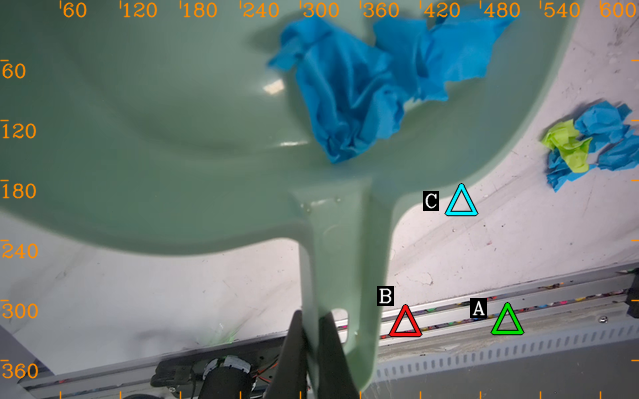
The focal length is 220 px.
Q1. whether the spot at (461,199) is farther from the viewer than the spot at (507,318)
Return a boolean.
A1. false

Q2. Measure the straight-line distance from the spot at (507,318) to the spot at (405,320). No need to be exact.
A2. 13 cm

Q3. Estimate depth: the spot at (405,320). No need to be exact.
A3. 29 cm

